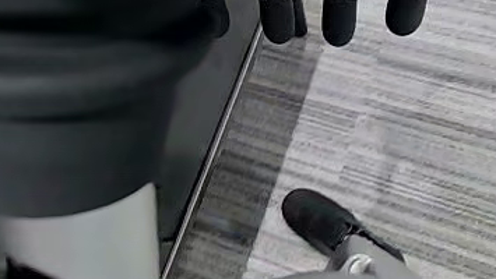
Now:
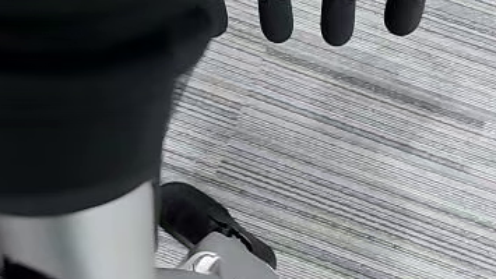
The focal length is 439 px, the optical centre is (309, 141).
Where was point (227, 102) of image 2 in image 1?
[343, 111]
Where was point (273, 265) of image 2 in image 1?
[407, 268]
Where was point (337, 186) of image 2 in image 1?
[462, 188]
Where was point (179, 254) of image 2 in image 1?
[310, 259]
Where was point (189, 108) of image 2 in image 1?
[309, 119]
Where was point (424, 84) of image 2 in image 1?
out of view
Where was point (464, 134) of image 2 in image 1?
out of view
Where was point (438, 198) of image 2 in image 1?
out of view
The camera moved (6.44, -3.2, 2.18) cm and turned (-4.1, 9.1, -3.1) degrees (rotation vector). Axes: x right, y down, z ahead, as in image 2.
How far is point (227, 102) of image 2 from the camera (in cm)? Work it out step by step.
Same point in image 1: (343, 111)
Lens distortion: small
With the camera's turn undone = (343, 111) rotated by (4.1, -9.1, 3.1) degrees = (276, 79)
Parallax in x = 276 − 227 = 49 px
Pixels from centre = 276 − 309 = -33 px
Depth = (focal length × move right − pixels from centre × move ahead) / parallax = (439 × 6.44 − (-33) × 2.18) / 49 = (2827.16 − (-71.94)) / 49 = 2899.1 / 49 = 59.2 cm
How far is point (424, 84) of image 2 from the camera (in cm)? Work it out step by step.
Same point in image 1: out of view, so can't triangulate
Estimated depth ≈ 59.6 cm
